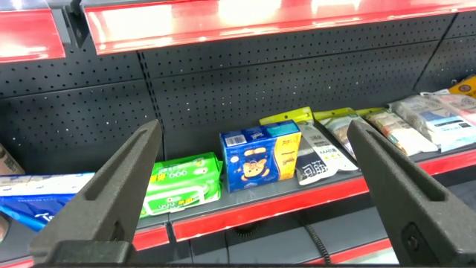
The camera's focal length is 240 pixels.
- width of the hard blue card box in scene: 6.1 inches
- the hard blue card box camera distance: 19.4 inches
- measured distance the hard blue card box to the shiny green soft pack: 6.4 inches
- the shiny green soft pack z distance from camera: 18.1 inches
